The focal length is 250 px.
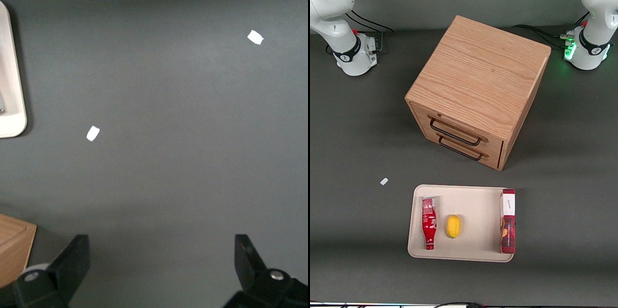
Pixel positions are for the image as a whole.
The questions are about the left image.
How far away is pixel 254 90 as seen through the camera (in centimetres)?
48.5

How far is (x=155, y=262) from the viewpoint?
54.3cm

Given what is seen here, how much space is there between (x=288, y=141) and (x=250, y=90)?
13.4cm

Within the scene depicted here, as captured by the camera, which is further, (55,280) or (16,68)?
(16,68)

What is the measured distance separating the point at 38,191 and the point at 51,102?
19.0cm

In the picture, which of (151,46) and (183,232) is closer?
(151,46)

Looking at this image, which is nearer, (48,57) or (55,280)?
(55,280)

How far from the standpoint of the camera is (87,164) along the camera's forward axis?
530 millimetres

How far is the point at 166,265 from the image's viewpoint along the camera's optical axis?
54.1cm

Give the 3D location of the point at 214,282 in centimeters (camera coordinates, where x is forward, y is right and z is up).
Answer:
(53.7, 13.5, -28.7)

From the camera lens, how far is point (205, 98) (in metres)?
0.495

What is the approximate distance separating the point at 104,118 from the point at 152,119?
3.83 inches

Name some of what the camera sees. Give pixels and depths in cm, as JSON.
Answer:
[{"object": "tray", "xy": [12, 124], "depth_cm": 53.2}]

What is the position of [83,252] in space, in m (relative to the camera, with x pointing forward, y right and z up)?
(0.136, -0.038, -0.053)

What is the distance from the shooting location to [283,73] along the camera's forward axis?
476mm

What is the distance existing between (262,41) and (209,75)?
124 mm

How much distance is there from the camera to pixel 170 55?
1.612 feet

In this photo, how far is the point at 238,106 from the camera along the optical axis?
0.491 m
